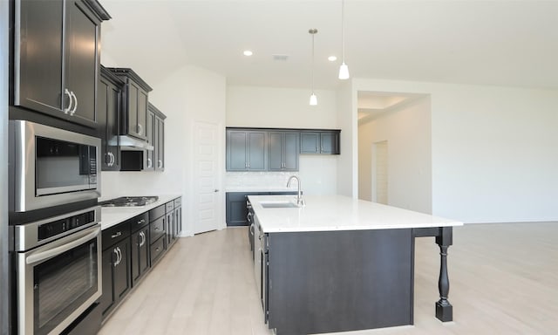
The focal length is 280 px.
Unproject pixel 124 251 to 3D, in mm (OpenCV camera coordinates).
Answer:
(-1418, 771, 2547)

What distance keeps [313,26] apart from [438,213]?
4.95 meters

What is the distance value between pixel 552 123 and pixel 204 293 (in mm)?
8857

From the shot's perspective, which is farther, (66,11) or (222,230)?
(222,230)

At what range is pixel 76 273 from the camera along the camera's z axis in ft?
5.50

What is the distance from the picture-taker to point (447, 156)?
6352 mm

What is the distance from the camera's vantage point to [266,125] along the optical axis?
22.4ft

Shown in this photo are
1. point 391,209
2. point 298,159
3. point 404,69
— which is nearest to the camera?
point 391,209

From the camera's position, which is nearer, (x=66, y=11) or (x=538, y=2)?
(x=66, y=11)

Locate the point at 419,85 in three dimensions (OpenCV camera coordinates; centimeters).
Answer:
(320, -187, 632)

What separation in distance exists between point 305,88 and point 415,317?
5614 millimetres

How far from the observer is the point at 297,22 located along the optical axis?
3.87m

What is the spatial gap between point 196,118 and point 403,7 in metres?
3.93

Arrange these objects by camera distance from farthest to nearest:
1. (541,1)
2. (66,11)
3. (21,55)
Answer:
(541,1)
(66,11)
(21,55)

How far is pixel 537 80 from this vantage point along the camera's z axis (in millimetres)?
6266

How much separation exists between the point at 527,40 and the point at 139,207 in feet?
20.3

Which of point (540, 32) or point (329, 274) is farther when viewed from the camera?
point (540, 32)

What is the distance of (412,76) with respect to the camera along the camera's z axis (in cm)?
596

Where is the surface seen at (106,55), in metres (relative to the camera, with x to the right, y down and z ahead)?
(-2.35, -1.53, 3.79)

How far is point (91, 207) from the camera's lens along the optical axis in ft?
5.94

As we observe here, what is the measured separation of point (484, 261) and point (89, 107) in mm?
4836

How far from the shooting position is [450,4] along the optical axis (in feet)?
11.3

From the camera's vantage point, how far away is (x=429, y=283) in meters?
3.06
